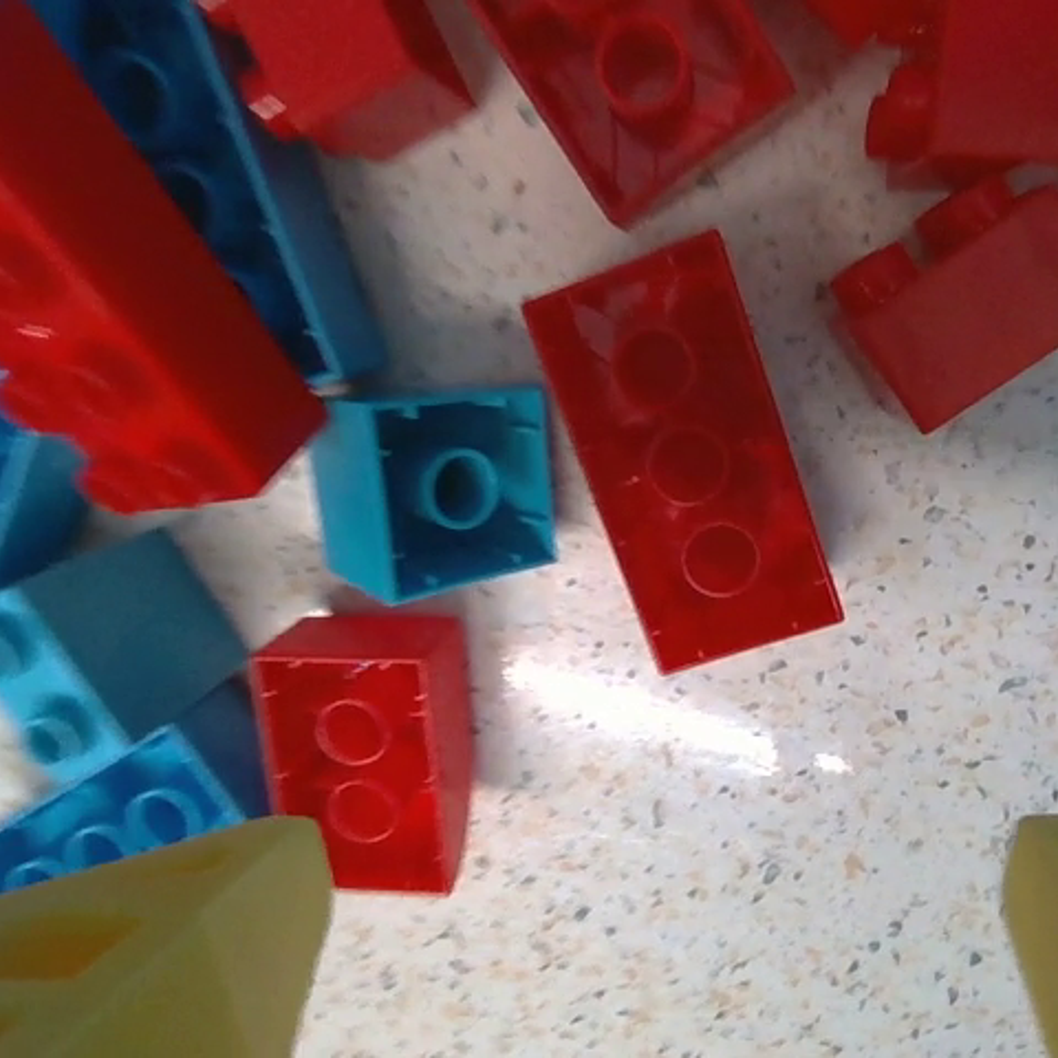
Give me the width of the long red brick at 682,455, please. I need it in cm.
That'd be about 3.2 cm.

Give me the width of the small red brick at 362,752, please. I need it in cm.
That'd be about 3.6 cm.

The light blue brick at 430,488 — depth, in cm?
Depth: 13.8 cm.

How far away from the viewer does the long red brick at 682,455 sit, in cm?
Somewhere near 13.5 cm.

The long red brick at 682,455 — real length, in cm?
6.4 cm.

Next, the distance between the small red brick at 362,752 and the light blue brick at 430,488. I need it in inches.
It's about 2.0 in.

